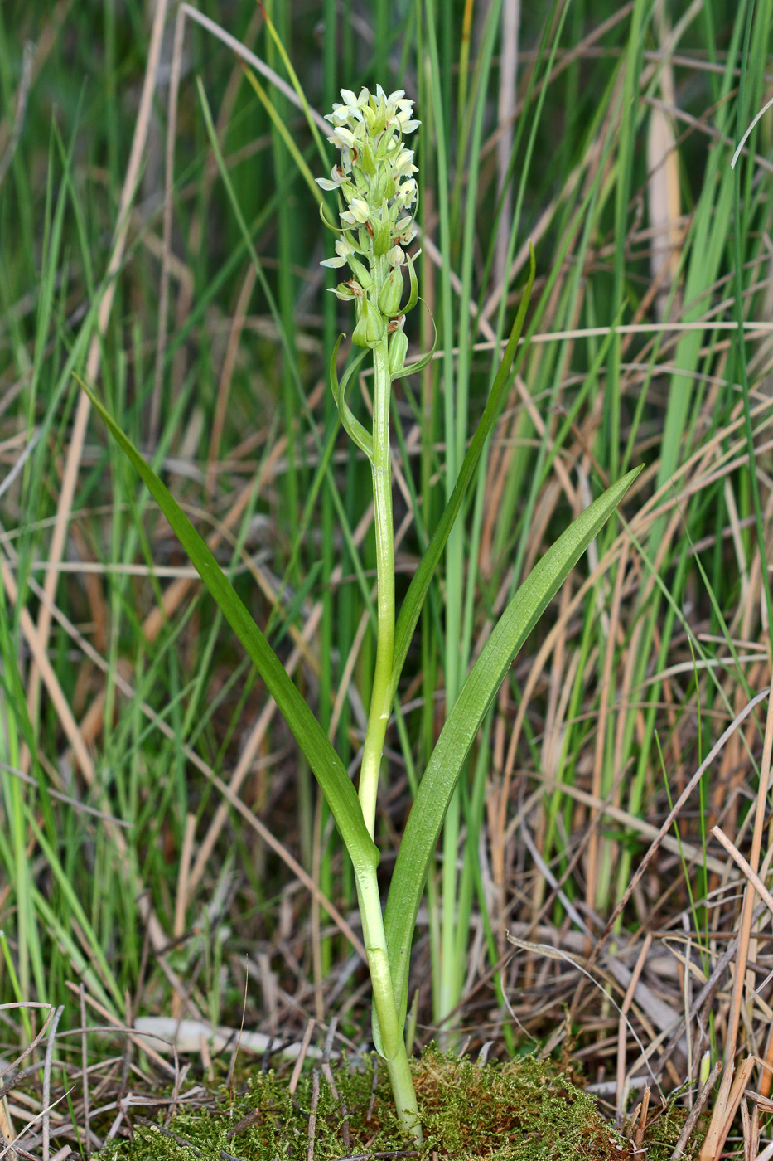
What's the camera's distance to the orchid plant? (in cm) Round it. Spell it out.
Thirty-six centimetres
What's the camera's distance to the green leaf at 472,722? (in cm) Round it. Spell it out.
Thirty-seven centimetres
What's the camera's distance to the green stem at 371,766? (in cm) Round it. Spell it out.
Thirty-eight centimetres
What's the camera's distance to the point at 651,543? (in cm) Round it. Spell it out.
Fifty centimetres
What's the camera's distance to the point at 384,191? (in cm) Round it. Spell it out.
Thirty-five centimetres
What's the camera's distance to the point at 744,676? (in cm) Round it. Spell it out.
Forty-eight centimetres
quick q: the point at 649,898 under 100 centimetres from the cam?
Yep
